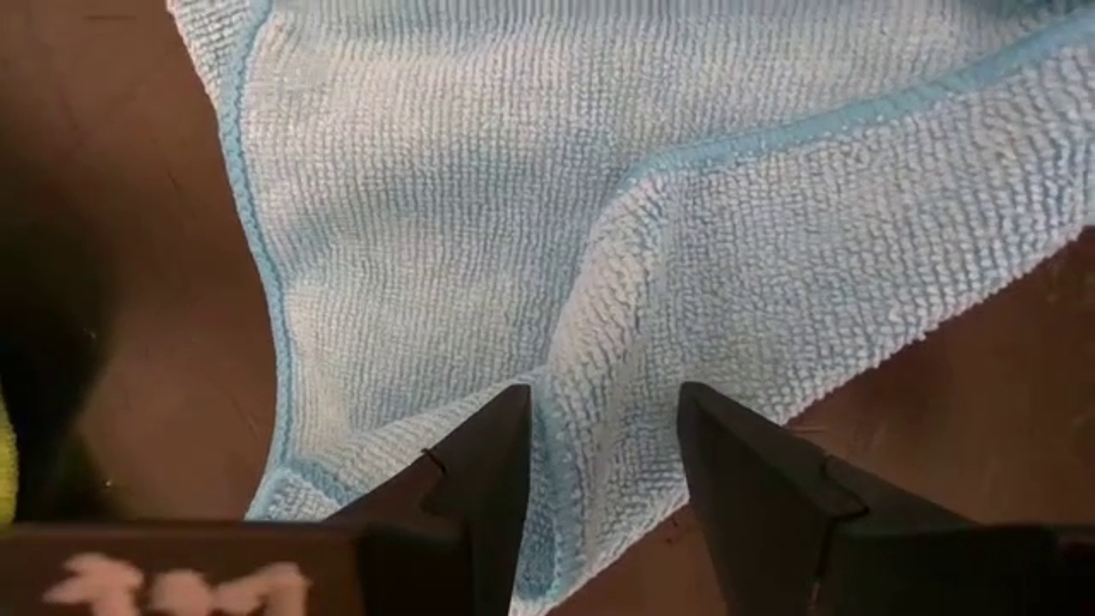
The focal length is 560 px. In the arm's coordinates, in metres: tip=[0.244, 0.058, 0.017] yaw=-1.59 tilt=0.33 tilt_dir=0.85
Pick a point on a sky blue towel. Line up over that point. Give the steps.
Sky blue towel: pixel (599, 367)
Going straight down, the gripper lands at: (605, 401)
Offset right in the image ≈ -0.001 m
Offset up in the image ≈ 0.007 m
Image right, in the arm's axes = (cos(yaw), sin(yaw)) = (cos(-1.59), sin(-1.59)) = (-0.019, -1.000)
Image up, in the arm's axes = (-sin(yaw), cos(yaw)) = (1.000, -0.019)
Move = offset right * image right + offset up * image up = -0.001 * (-0.019, -1.000) + 0.007 * (1.000, -0.019) = (0.007, 0.001) m
Target = tip + move = (0.244, 0.058) + (0.007, 0.001) = (0.251, 0.059) m
Length of the move = sqrt(0.007^2 + 0.001^2) = 0.007 m
Lined up before moving (within 0.02 m)? 0.007 < 0.02, so yes
